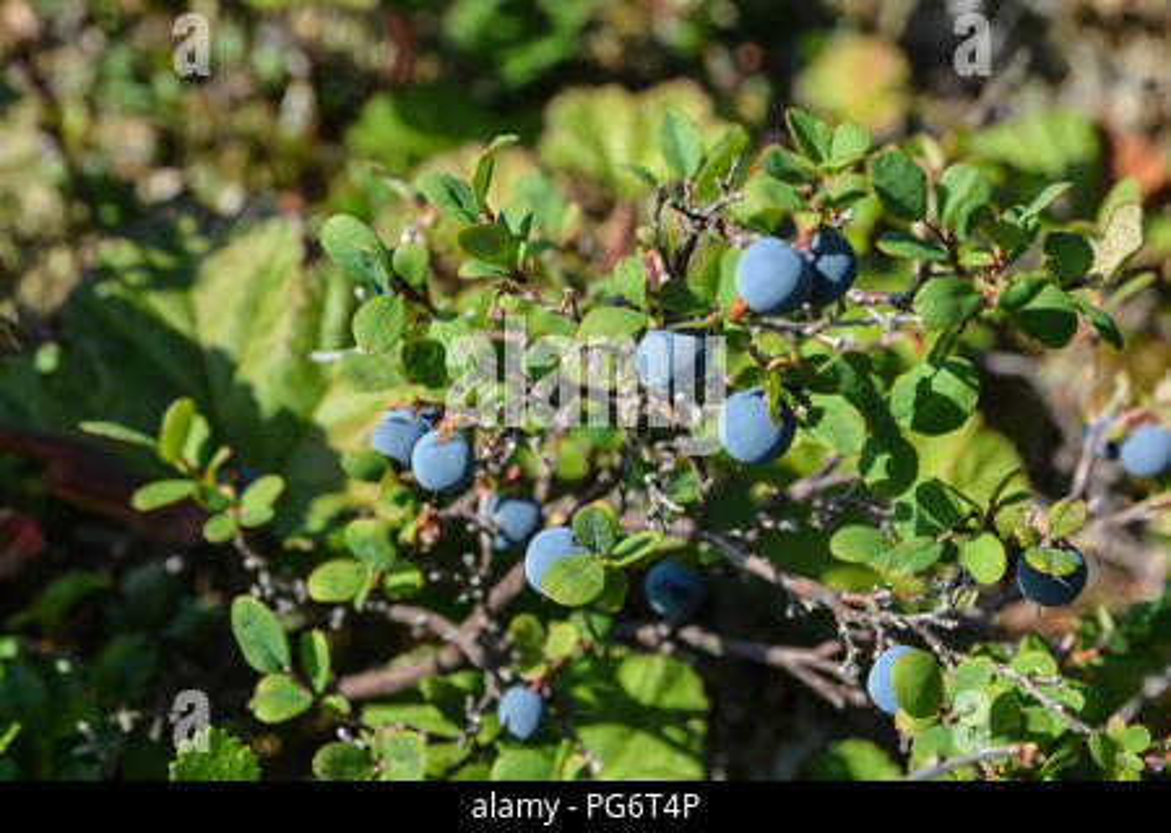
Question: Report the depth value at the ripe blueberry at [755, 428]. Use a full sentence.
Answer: The estimated depth of the ripe blueberry at [755, 428] from the camera is 166 millimeters.

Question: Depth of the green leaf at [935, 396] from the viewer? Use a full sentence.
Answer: The green leaf at [935, 396] is at a depth of 169 millimeters.

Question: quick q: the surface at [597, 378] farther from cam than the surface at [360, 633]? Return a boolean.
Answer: false

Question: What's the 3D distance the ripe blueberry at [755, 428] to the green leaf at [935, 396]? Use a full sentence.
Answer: The direct distance between the ripe blueberry at [755, 428] and the green leaf at [935, 396] works out to 20 millimeters.

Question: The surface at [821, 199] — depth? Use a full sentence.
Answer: The estimated depth of the surface at [821, 199] from the camera is 172 millimeters.

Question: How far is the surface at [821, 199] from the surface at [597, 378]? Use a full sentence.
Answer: The direct distance between the surface at [821, 199] and the surface at [597, 378] works out to 33 millimeters.

